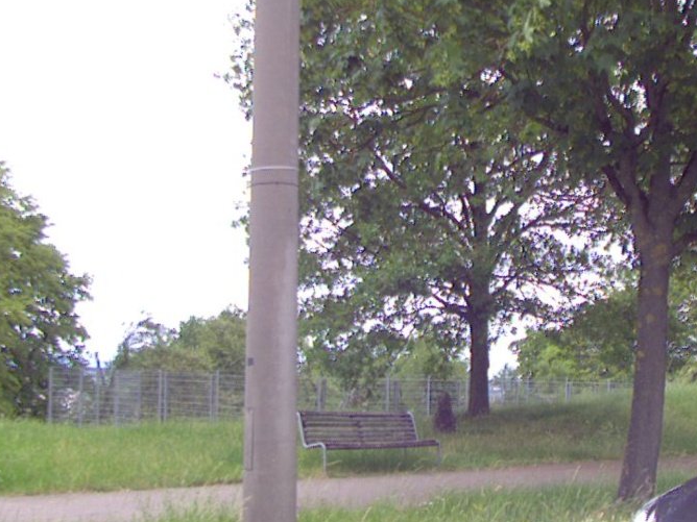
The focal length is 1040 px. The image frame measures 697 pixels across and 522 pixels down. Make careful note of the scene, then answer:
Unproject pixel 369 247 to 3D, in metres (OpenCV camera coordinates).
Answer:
(0.42, -0.23, 20.16)

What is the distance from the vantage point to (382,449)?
575 inches

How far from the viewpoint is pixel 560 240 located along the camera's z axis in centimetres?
2350

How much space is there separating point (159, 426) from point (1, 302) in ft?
86.2

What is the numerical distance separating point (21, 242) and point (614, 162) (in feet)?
125

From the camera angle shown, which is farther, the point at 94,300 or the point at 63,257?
the point at 94,300

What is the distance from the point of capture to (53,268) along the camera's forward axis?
50.0 meters

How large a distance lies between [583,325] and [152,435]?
767 centimetres

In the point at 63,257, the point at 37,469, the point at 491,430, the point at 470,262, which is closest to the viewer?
the point at 37,469

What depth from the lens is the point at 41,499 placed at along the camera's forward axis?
10.1 meters

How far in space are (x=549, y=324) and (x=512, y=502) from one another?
12.7m

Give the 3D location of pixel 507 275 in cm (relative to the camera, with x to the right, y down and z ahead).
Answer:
(336, 31, 2174)

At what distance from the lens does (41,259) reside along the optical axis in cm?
4603

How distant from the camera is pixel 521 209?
739 inches

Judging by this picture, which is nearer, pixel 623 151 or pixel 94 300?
pixel 623 151

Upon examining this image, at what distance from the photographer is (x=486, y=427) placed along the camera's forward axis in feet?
62.0

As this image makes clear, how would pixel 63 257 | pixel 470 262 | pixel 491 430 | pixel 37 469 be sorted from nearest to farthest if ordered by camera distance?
pixel 37 469, pixel 470 262, pixel 491 430, pixel 63 257

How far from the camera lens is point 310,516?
831cm

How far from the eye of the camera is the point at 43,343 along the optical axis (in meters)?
53.9

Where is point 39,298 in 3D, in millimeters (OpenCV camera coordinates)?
(-14863, 1803, 50429)

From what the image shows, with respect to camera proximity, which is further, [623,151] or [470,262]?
[470,262]

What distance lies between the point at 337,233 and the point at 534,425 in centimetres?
526

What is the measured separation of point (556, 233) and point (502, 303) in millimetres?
2845
